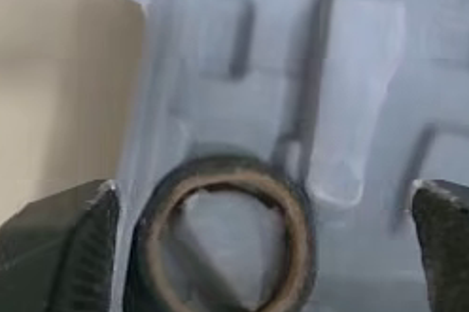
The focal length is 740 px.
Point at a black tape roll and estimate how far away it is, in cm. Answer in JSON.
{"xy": [157, 311], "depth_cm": 16.5}
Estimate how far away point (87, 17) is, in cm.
18.3
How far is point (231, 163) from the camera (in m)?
0.175
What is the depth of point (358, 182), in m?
0.180
